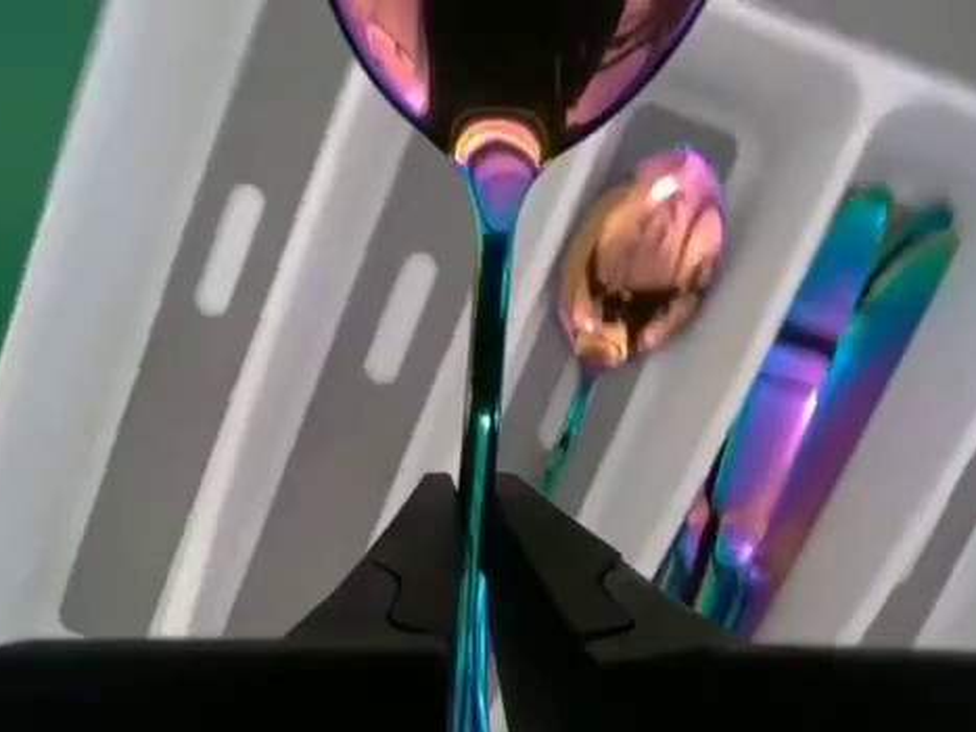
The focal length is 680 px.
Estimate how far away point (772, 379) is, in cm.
18.2
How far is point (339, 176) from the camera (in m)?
0.20
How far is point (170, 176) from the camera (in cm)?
20.0
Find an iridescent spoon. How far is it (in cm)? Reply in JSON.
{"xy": [644, 249], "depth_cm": 17.6}
